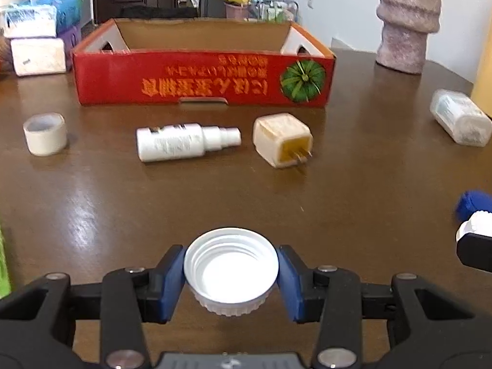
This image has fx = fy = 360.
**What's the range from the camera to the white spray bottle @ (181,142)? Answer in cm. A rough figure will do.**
Depth: 33 cm.

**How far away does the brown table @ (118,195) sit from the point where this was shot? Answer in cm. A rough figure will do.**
Maybe 29 cm.

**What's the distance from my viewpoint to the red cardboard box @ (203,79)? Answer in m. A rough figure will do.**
It's 0.43 m away.

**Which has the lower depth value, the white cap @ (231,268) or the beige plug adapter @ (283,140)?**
The white cap is the nearer one.

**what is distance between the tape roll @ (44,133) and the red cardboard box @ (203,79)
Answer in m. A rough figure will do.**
Approximately 0.20 m.

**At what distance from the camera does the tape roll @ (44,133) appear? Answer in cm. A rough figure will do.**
Close to 33 cm.

